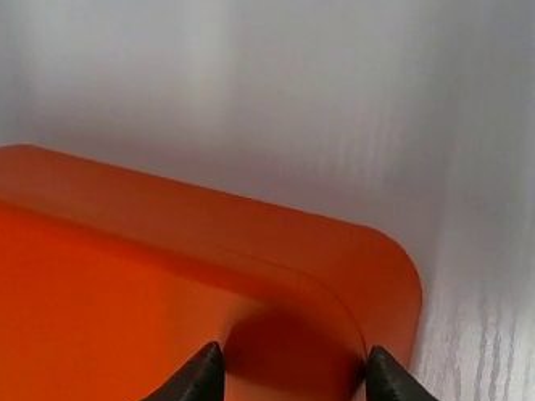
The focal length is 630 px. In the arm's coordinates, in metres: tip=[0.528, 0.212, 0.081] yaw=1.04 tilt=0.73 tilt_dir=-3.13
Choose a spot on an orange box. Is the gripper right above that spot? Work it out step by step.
Orange box: at (82, 276)
Going straight down, the gripper lands at: (293, 355)
Offset right in the picture ≈ -0.058 m
Offset up in the picture ≈ 0.014 m
Picture right, in the arm's axes = (cos(yaw), sin(yaw)) = (cos(1.04), sin(1.04)) = (0.506, 0.862)
Picture up, in the arm's axes = (-sin(yaw), cos(yaw)) = (-0.862, 0.506)
Move = offset right × picture right + offset up × picture up = -0.058 × (0.506, 0.862) + 0.014 × (-0.862, 0.506) = (-0.041, -0.043) m
Goal = tip + move = (0.528, 0.212) + (-0.041, -0.043) = (0.487, 0.169) m
Distance to move = √((-0.041)² + (-0.043)²) = 0.059 m
Lined up (within 0.02 m)? 0.059 ≥ 0.02, so no
